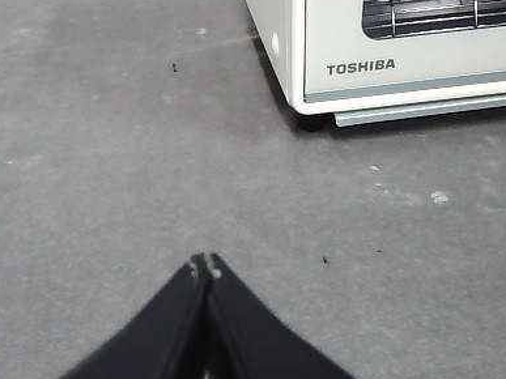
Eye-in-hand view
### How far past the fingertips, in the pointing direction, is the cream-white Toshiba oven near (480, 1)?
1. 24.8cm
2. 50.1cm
1

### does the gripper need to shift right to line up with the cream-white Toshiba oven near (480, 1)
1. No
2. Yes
2

